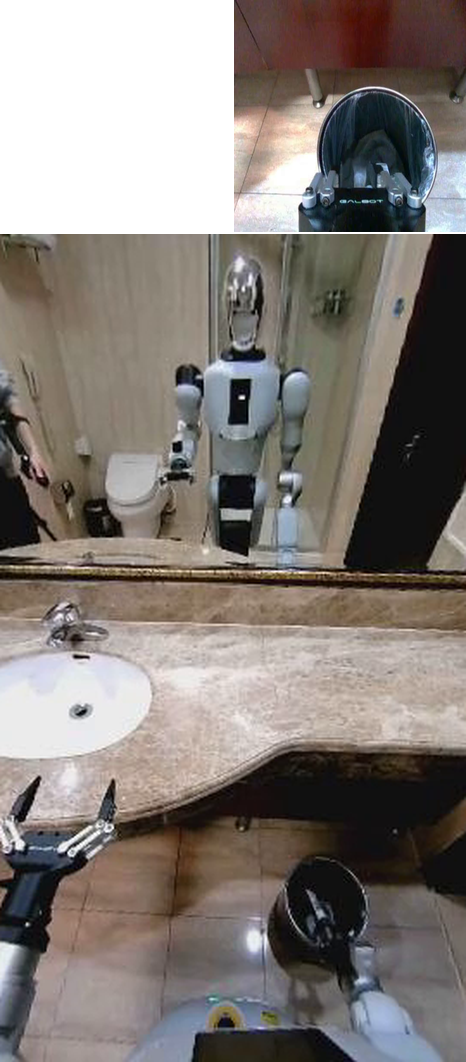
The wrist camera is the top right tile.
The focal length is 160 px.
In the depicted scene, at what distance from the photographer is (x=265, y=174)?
0.58 meters

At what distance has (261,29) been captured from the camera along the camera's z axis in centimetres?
44.7

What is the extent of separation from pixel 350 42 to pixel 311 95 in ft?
0.96

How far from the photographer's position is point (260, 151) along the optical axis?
62.1cm

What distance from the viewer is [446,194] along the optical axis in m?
0.51

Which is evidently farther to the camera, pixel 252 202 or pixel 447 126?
pixel 447 126

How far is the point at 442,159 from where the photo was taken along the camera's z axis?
566mm

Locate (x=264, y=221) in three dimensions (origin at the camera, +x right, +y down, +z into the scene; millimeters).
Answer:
(-279, 259, 503)

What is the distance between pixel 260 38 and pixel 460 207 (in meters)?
0.72

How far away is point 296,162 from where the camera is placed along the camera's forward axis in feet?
1.95

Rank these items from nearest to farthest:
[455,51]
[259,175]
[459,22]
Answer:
[459,22], [455,51], [259,175]

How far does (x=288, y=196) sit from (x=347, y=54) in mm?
410

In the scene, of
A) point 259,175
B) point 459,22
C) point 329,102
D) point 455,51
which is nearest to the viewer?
point 459,22

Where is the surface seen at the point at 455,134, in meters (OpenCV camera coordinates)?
(0.405, 0.055, 0.607)

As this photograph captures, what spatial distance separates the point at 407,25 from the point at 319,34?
0.802 feet

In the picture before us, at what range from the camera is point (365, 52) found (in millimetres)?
486

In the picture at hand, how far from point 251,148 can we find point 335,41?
473 millimetres

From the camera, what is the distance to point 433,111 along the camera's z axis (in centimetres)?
66.2

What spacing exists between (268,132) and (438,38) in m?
0.67

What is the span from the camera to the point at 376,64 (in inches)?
20.21

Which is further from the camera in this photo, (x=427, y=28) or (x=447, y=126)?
(x=447, y=126)

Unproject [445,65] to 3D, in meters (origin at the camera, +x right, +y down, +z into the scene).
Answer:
(0.309, -0.122, 0.512)

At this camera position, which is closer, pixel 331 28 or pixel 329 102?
pixel 331 28
